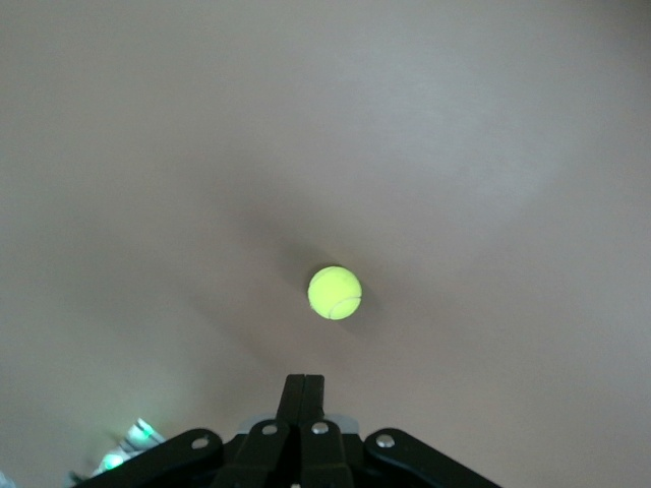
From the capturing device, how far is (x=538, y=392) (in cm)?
50.2

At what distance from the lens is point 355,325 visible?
50.9cm

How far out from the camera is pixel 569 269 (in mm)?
456

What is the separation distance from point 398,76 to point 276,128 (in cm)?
14.6

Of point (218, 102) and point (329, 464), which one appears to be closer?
point (329, 464)

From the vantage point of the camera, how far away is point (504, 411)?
0.514m

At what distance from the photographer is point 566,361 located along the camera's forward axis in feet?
1.599

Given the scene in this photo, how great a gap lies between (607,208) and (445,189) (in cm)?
17.7

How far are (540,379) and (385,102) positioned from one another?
0.394m

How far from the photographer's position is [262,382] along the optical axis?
54.6cm

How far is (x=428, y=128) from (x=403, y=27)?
4.17 inches

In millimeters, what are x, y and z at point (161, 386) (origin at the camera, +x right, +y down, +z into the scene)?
(-242, 201, 567)

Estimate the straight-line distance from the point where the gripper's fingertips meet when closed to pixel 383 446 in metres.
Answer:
0.064

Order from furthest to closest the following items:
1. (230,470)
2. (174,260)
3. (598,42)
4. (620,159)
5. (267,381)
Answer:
(267,381) > (174,260) > (620,159) > (598,42) > (230,470)

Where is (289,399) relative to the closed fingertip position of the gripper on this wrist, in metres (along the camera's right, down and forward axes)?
(-0.004, -0.009, -0.025)

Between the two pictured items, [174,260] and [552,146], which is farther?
[174,260]

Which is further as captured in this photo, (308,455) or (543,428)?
(543,428)

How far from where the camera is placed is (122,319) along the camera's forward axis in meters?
0.544

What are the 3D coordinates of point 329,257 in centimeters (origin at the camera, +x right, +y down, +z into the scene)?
(0.0, 1.2, 48.9)

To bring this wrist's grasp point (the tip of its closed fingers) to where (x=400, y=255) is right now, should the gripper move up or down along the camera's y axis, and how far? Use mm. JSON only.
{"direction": "up", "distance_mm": 53}

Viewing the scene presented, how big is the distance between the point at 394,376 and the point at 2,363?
1.906 feet

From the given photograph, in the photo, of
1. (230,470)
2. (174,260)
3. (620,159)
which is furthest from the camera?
(174,260)

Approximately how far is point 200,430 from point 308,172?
379 mm

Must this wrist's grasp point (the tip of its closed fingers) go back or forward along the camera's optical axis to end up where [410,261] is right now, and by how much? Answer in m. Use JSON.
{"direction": "forward", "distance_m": 0.313}

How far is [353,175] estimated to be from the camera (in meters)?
0.458

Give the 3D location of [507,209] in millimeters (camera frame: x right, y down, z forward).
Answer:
(202, -44, 444)

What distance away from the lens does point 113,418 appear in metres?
0.594
